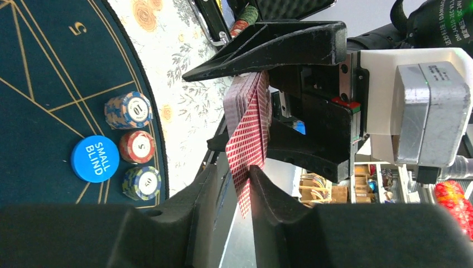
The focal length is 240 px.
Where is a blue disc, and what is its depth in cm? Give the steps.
Location: (96, 154)
Endpoints: (71, 159), (119, 159)
Apparent span = 119 - 71 = 48 px
Physical span ≈ 4.9 cm
Depth = focal length · physical span / apparent span = 240 · 4.9 / 48 = 24.5 cm
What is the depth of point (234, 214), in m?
0.518
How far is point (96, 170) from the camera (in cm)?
25.1
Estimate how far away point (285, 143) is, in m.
0.203
